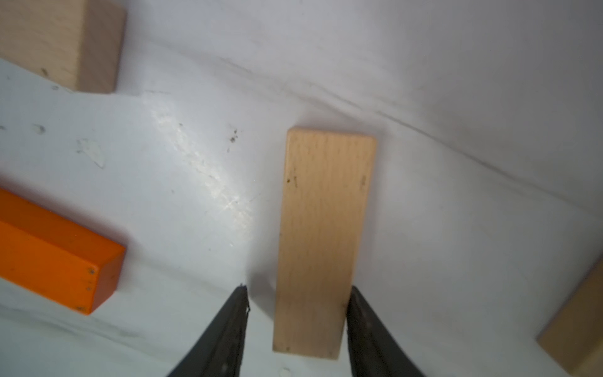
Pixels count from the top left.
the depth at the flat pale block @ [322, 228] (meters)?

approximately 0.075 meters

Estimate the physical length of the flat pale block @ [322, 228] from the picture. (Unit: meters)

approximately 0.088 meters

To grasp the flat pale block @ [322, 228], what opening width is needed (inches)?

approximately 1.1 inches

